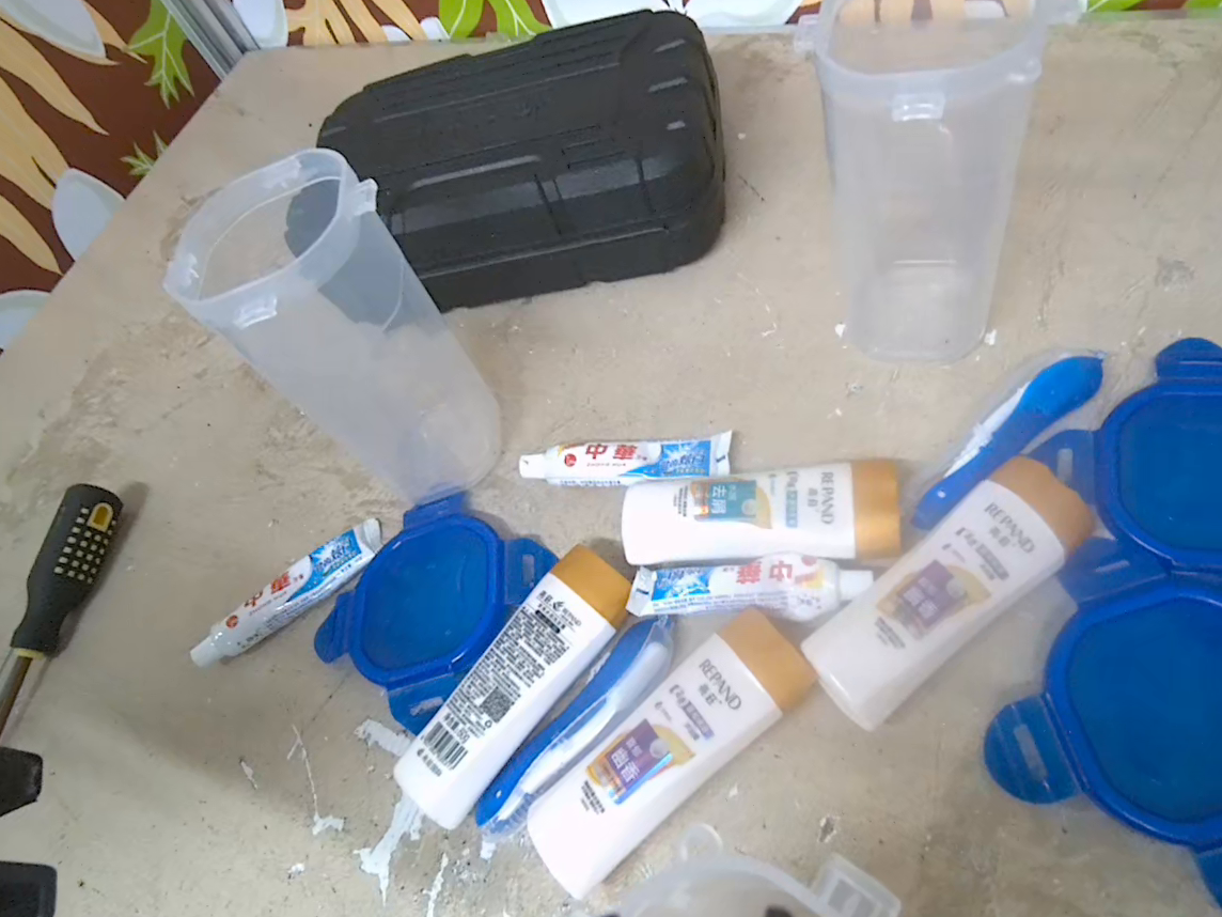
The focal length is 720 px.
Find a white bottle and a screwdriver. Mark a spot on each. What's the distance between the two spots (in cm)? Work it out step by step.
White bottle: at (1014, 530), depth ≈ 27.5 cm
Screwdriver: at (66, 570), depth ≈ 40.0 cm
Difference in the image plane ≈ 47.0 cm
Depth difference = 40.0 - 27.5 = 12.5 cm
Total distance = √(difference in the image plane² + depth difference²) = √(47.0² + 12.5²) = 48.6 cm
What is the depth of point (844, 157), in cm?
26.2
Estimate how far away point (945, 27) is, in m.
0.26
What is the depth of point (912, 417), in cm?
33.6
